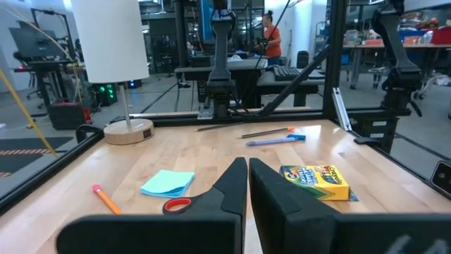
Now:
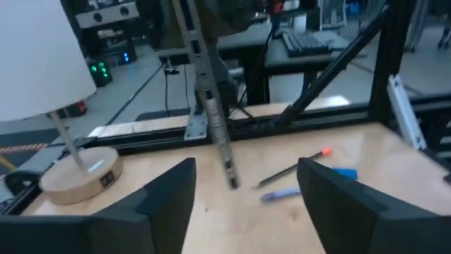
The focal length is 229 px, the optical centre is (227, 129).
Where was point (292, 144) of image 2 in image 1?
[269, 126]
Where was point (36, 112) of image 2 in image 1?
[121, 80]
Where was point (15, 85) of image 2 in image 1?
[114, 63]
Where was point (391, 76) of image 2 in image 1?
[334, 88]
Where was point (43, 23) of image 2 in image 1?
[133, 33]
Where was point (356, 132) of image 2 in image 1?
[312, 123]
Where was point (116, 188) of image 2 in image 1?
[152, 140]
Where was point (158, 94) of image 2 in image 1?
hidden
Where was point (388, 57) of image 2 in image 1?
[331, 75]
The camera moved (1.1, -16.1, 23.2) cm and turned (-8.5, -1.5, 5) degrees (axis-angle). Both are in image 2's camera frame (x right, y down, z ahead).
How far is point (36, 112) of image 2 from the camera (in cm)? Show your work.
Match in image 1: (121, 80)
Lens distortion: small
With the camera's turn undone = (121, 80) rotated by (8.5, 1.5, -5) degrees = (119, 54)
Disparity in x = 119 − 36 = 83 px
Pixels from centre = 119 − 227 = -108 px
Depth = (focal length × move right − pixels from centre × move ahead) / disparity = (229 × 1.1 − (-108) × 23.2) / 83 = (251.9 − (-2505.6)) / 83 = 2757.5 / 83 = 33.2 cm
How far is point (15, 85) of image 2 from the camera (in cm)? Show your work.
Match in image 1: (114, 63)
Lens distortion: small
With the camera's turn undone = (114, 63) rotated by (8.5, 1.5, -5) degrees = (109, 36)
Disparity in x = 109 − 15 = 94 px
Pixels from centre = 109 − 227 = -118 px
Depth = (focal length × move right − pixels from centre × move ahead) / disparity = (229 × 1.1 − (-118) × 23.2) / 94 = (251.9 − (-2737.6)) / 94 = 2989.5 / 94 = 31.8 cm
